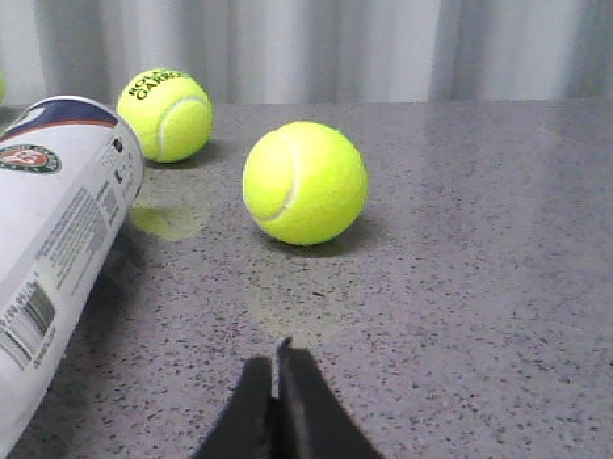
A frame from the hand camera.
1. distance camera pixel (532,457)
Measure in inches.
8.7 inches
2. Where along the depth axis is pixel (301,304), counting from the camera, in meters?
0.299 meters
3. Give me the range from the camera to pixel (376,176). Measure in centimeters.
45.4 centimeters
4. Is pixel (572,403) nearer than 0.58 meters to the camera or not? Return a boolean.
true
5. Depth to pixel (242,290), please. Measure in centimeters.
30.9 centimeters
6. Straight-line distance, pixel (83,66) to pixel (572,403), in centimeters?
54.7 centimeters
